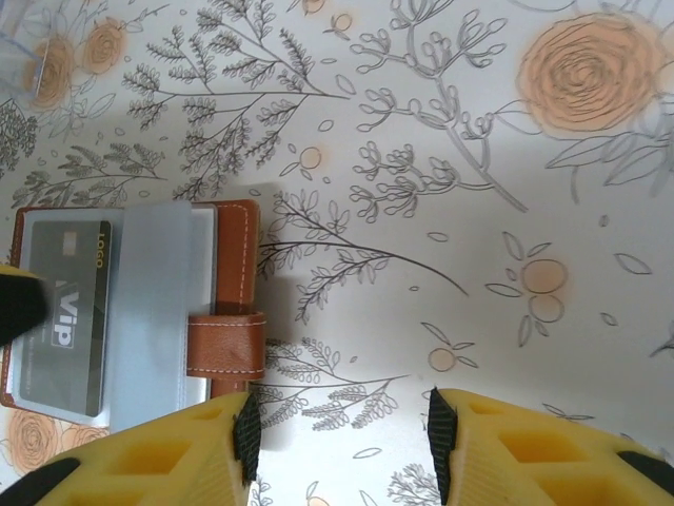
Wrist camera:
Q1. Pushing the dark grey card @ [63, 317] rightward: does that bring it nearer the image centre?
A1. yes

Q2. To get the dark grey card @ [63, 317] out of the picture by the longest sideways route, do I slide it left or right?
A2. right

